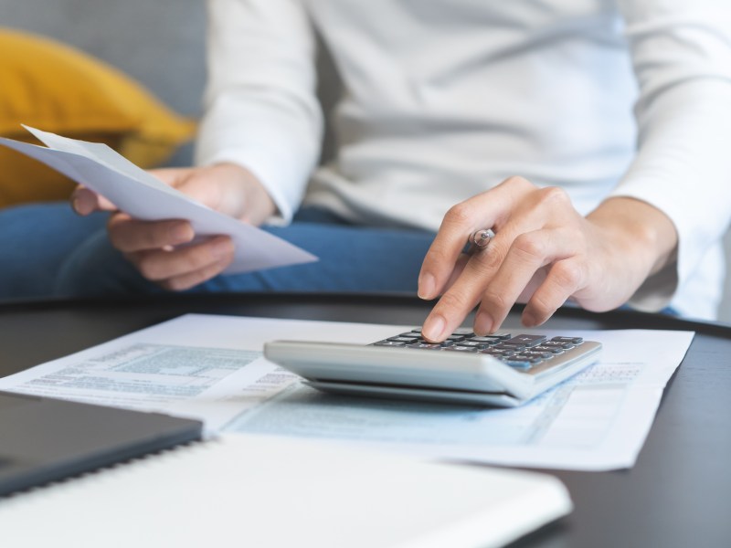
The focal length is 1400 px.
Question: What's the physical length of the gray calculator?
Answer: ~17.5 cm

Question: How far away from the viewer does the dark calculator keypad sit?
Answer: ~82.3 cm

